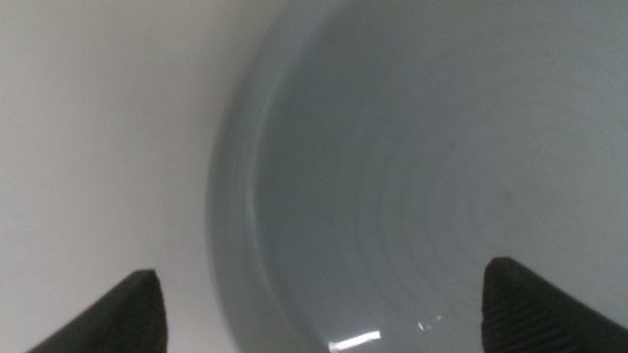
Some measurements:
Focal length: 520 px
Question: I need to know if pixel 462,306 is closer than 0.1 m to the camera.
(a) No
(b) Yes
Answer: (a)

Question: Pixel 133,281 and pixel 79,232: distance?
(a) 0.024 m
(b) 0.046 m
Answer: (b)

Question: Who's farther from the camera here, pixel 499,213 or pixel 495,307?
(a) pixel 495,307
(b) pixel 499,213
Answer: (b)

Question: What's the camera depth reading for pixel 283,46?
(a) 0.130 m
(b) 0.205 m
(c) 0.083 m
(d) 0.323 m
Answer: (a)

